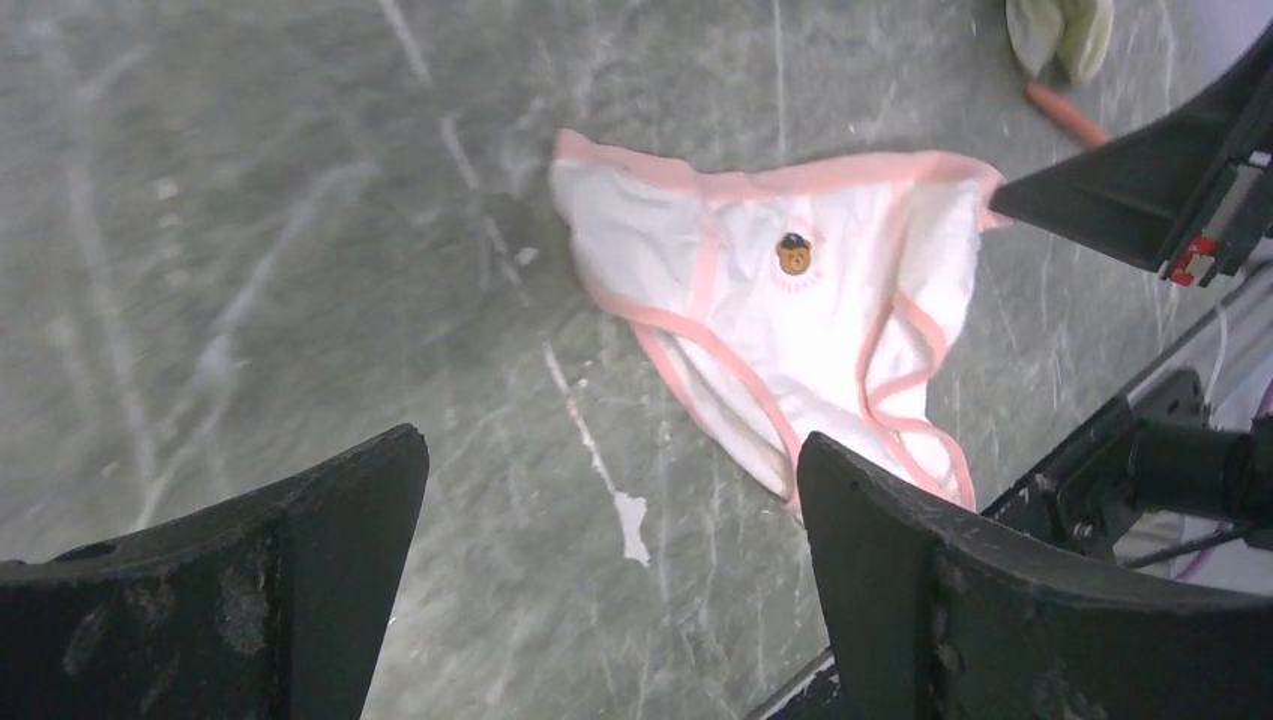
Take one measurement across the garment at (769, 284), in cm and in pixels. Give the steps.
Actual span ≈ 16.0 cm
Opposite edges: (758, 481), (776, 169)
Span in the image = √((776 - 758)² + (481 - 169)²) = 313 px
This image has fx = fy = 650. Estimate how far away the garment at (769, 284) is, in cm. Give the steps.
Distance from the camera = focal length × actual span / span in the image = 650 × 16.0 / 313 = 33.2 cm
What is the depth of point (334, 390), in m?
0.24
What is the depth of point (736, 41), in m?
0.32
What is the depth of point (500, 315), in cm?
27.1
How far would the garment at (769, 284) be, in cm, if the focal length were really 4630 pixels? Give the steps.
Distance from the camera = focal length × actual span / span in the image = 4630 × 16.0 / 313 = 236.7 cm
